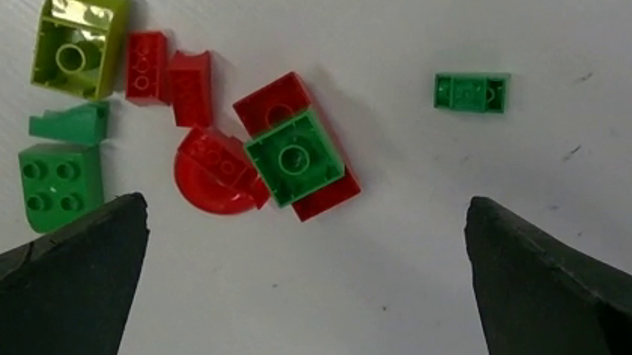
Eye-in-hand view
- Give the depth of the red lego at pixel (148, 48) relative to the camera. (Unit: mm) Number only.
= 270
- The length of the red lego at pixel (148, 48) is what? (Unit: mm) Number only.
= 34
- How far off is the red lego at pixel (148, 48) from the green lego at pixel (83, 18)? (Unit: mm) Number only.
= 30
- What's the distance from my viewpoint to the green brick at pixel (60, 172)? (Unit: mm) Number only.
= 278
